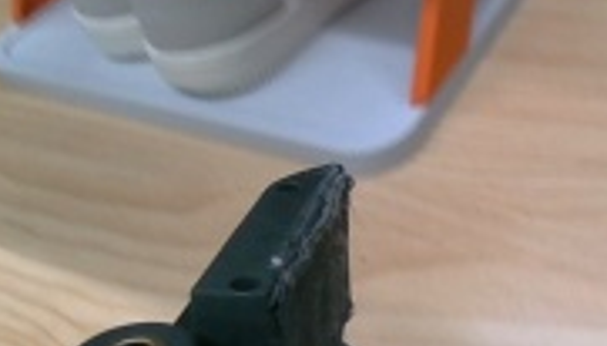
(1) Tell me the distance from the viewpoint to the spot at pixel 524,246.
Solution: 22.6 centimetres
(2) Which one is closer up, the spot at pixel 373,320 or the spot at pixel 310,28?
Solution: The spot at pixel 373,320
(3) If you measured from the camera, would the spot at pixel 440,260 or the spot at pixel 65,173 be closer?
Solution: The spot at pixel 440,260
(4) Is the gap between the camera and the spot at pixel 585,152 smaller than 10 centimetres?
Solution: No
